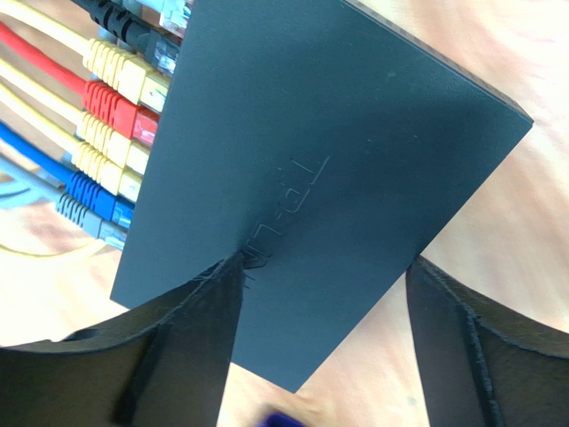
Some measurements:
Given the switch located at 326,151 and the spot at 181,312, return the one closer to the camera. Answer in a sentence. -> Out of the switch located at 326,151 and the spot at 181,312, closest to the camera is the spot at 181,312.
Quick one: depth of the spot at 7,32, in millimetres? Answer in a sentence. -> From the viewpoint of this photo, the spot at 7,32 is 170 millimetres away.
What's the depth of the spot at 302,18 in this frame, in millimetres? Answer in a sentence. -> From where the picture was taken, the spot at 302,18 is about 115 millimetres away.
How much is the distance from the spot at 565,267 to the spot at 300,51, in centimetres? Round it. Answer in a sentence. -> The spot at 565,267 and the spot at 300,51 sit about 13 centimetres from each other.
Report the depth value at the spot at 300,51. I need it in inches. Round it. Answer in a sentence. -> The spot at 300,51 appears at a camera distance of 5 inches.
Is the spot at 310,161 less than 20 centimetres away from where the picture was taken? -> yes
